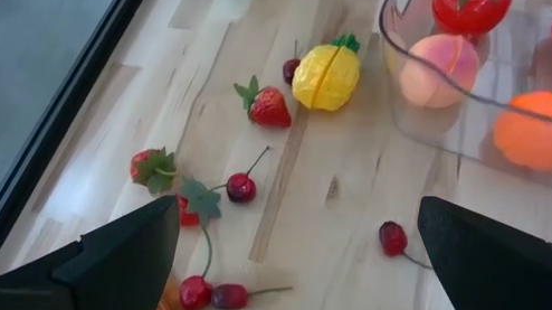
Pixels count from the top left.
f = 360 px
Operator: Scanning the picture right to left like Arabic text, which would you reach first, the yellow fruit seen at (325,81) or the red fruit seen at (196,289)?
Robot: the yellow fruit
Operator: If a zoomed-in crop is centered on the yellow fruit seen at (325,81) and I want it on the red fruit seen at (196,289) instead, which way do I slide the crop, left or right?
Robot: left
